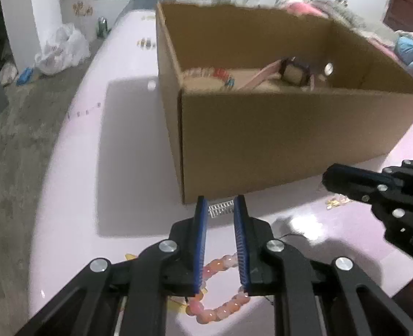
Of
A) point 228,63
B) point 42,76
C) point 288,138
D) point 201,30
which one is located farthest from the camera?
point 42,76

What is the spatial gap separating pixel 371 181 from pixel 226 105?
105mm

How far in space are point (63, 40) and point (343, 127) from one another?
5.704ft

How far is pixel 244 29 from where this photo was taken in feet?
0.908

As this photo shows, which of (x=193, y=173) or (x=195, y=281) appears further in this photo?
(x=193, y=173)

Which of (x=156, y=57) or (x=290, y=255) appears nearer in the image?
(x=290, y=255)

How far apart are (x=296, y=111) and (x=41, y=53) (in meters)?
1.677

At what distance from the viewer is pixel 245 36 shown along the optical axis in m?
0.286

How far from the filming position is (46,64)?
1.056 meters

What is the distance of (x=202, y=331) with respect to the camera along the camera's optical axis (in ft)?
0.431

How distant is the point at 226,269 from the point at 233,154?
0.089m

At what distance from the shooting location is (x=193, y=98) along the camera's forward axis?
0.104 metres

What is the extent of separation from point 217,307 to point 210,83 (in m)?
0.273

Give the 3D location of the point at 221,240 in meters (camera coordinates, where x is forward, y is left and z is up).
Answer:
(0.176, -0.012, -0.059)

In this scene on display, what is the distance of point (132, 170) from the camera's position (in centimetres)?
20.9

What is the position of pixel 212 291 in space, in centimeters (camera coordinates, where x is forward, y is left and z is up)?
(15.1, -0.3, -9.3)

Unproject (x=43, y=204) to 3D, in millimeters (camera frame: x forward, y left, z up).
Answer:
(179, 162, -40)

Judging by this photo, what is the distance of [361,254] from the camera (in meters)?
0.166

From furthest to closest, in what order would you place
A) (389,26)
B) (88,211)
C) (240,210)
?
1. (389,26)
2. (88,211)
3. (240,210)

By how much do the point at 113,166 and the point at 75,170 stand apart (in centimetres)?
4.3

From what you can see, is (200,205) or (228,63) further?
(228,63)

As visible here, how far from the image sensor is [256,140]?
0.141m

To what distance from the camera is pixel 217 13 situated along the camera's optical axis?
0.818 ft
